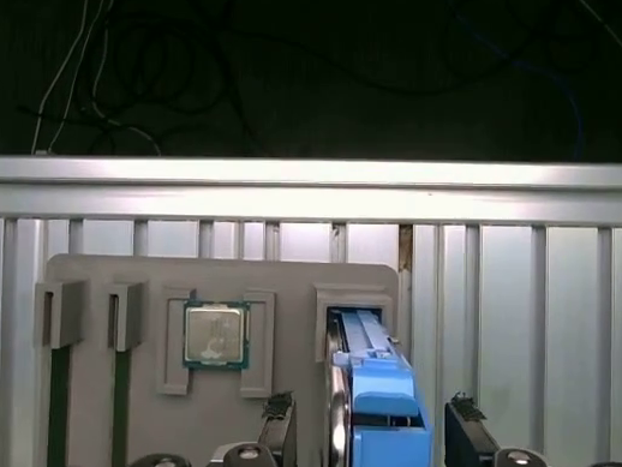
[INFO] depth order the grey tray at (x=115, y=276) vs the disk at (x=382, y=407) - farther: the grey tray
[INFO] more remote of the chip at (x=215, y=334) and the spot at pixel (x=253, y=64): the spot at pixel (x=253, y=64)
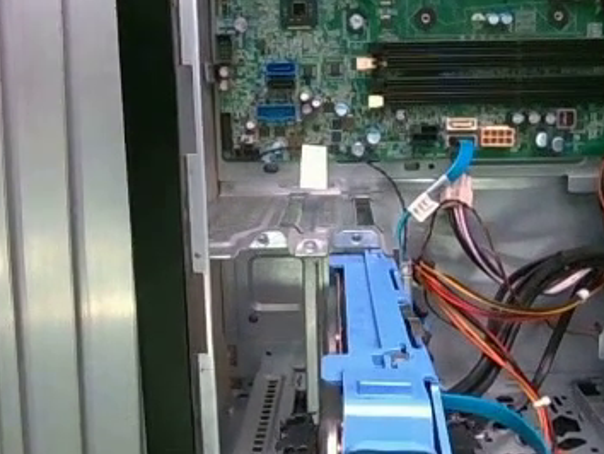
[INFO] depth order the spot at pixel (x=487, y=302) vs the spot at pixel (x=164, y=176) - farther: the spot at pixel (x=487, y=302)
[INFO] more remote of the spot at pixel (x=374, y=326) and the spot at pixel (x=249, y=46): the spot at pixel (x=249, y=46)
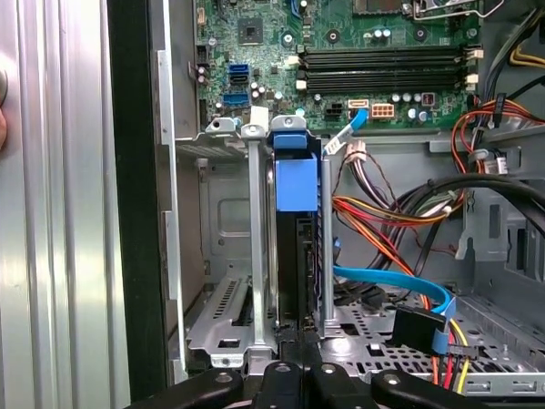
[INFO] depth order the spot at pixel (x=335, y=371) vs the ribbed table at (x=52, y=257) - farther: the ribbed table at (x=52, y=257)
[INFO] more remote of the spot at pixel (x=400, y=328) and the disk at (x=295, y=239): the disk at (x=295, y=239)
